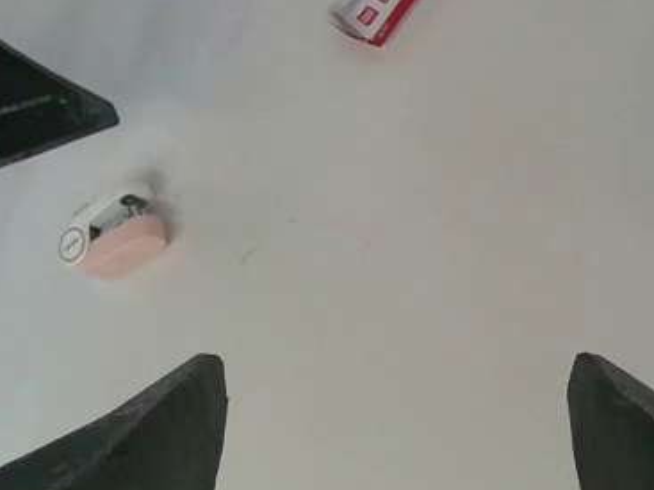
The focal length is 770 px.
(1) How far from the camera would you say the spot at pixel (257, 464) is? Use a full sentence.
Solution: Measured from the camera, the spot at pixel (257, 464) is 39.2 centimeters away.
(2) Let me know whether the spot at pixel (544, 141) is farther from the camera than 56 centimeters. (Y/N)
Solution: N
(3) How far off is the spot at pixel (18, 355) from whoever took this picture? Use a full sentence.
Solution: Seen from the camera, the spot at pixel (18, 355) lies at a depth of 51.0 centimeters.
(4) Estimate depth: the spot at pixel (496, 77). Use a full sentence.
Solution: The scene depth at the spot at pixel (496, 77) is 37.8 centimeters.
